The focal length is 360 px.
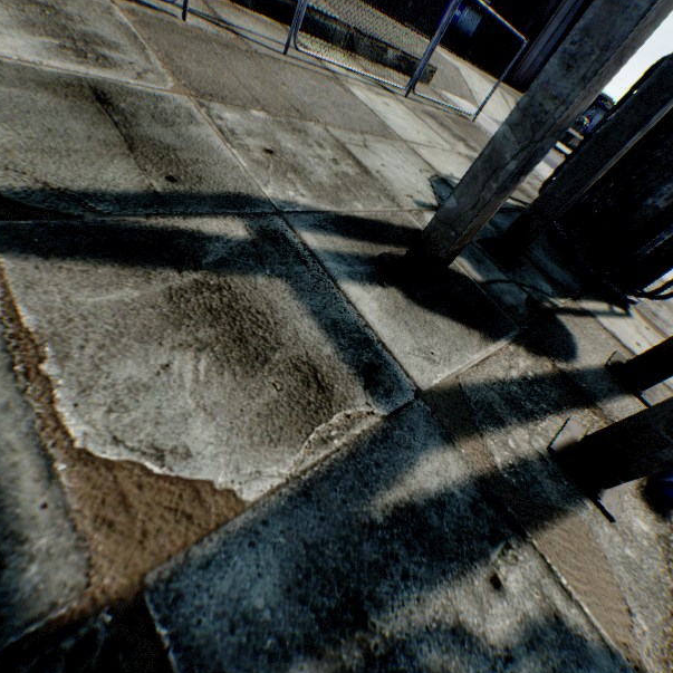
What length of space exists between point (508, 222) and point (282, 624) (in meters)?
6.47

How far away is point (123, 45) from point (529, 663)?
608cm

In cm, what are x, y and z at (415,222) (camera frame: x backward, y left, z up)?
(-436, -97, 139)

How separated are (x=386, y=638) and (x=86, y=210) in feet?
9.18

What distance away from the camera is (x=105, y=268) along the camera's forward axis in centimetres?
201

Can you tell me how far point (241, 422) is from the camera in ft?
5.92

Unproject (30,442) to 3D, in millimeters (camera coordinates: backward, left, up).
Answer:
(-1375, 1186, -410)

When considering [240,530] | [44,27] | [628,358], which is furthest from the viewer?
[628,358]

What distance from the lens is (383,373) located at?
248 cm

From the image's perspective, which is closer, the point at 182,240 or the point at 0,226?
the point at 0,226

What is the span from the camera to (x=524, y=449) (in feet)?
8.68

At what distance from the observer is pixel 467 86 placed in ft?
49.8

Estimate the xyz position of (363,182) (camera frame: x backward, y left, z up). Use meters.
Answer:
(-4.42, -0.33, 1.91)

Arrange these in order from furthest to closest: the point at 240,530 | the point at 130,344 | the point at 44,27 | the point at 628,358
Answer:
the point at 628,358, the point at 44,27, the point at 130,344, the point at 240,530

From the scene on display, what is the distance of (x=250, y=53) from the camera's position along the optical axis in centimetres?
564

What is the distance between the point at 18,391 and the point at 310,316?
1588mm

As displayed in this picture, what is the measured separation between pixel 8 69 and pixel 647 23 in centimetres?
434

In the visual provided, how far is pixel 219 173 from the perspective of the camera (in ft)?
10.2

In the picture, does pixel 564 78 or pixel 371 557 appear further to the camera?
pixel 564 78

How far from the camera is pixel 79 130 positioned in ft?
8.70

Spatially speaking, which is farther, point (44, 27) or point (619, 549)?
point (44, 27)

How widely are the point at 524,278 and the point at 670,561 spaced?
129 inches

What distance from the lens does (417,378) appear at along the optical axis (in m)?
2.61
